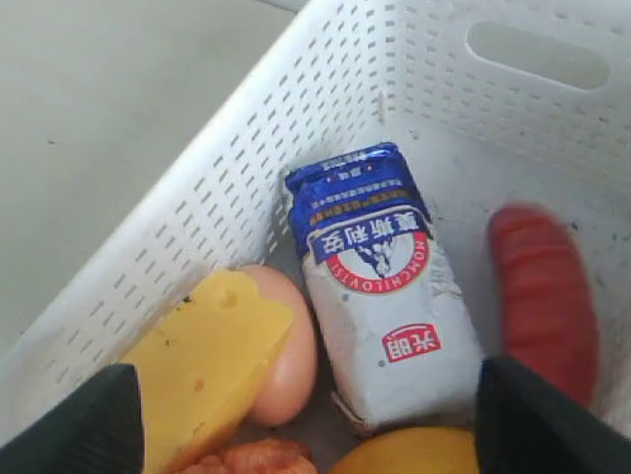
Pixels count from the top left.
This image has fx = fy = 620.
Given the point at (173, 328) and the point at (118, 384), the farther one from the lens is the point at (173, 328).
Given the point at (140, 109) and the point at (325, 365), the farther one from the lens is the point at (140, 109).
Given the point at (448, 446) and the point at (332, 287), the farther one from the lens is the point at (332, 287).
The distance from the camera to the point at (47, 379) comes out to 17.2 centimetres.
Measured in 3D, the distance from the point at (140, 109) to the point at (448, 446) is 23.7 centimetres.
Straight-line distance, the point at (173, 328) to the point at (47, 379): 4.0 centimetres.
